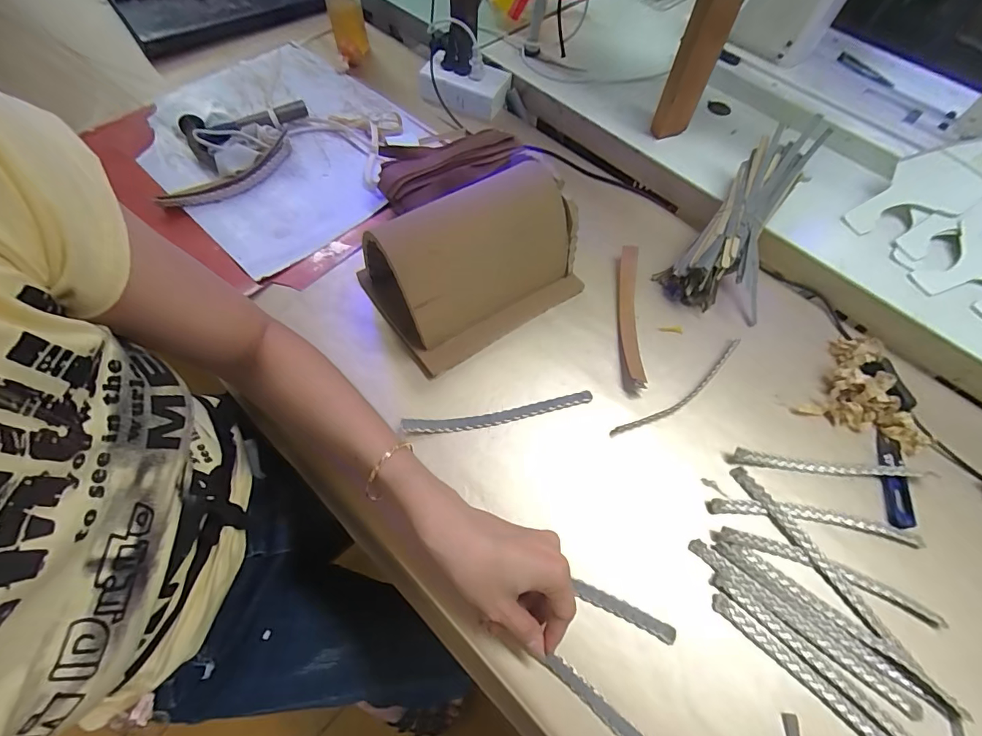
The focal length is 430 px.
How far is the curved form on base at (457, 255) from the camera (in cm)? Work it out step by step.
Endpoints: (381, 315), (573, 204)
Real span ≈ 23.2 cm
Span in the image = √((573 - 381)² + (315 - 204)²) = 222 px
Distance = focal length × real span / span in the image = 430 × 23.2 / 222 = 44.9 cm
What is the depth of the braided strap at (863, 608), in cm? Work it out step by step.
Endpoints: (735, 468), (960, 716)
Real span ≈ 28.5 cm
Span in the image = √((960 - 735)² + (716 - 468)²) = 335 px
Distance = focal length × real span / span in the image = 430 × 28.5 / 335 = 36.6 cm
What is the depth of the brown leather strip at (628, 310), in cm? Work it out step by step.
Endpoints: (624, 245), (635, 393)
Real span ≈ 16.4 cm
Span in the image = √((635 - 624)² + (393 - 245)²) = 148 px
Distance = focal length × real span / span in the image = 430 × 16.4 / 148 = 47.6 cm
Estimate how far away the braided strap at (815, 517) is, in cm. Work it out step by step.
Endpoints: (706, 501), (919, 537)
Real span ≈ 19.5 cm
Span in the image = √((919 - 706)² + (537 - 501)²) = 216 px
Distance = focal length × real span / span in the image = 430 × 19.5 / 216 = 38.8 cm
